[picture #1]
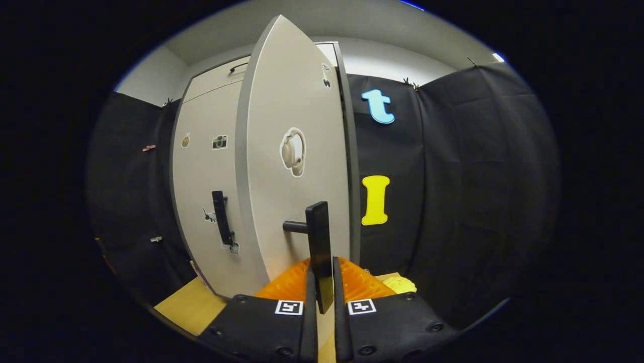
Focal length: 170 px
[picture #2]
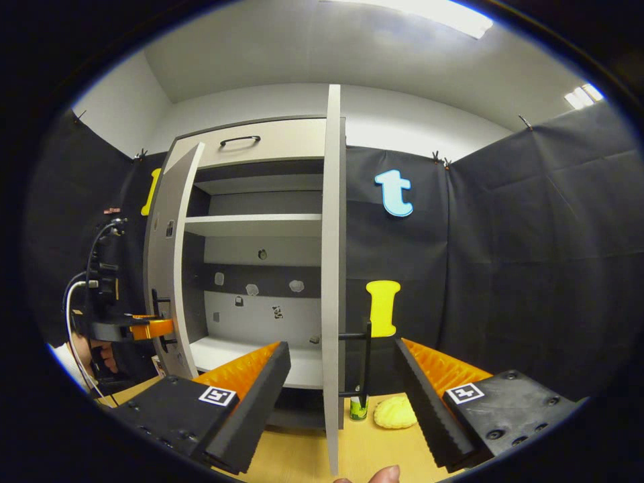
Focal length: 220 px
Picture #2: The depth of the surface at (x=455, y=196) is 37.0 inches.
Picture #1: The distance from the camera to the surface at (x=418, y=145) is 32.8 inches.
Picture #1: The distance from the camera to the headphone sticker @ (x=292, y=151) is 6.1 inches.
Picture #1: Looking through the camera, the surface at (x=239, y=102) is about 3.9 inches away.
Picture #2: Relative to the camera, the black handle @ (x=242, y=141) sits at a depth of 17.9 inches.
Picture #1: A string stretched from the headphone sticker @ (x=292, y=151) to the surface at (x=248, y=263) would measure 13.9 inches.
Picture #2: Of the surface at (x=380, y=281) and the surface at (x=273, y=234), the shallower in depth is the surface at (x=273, y=234).
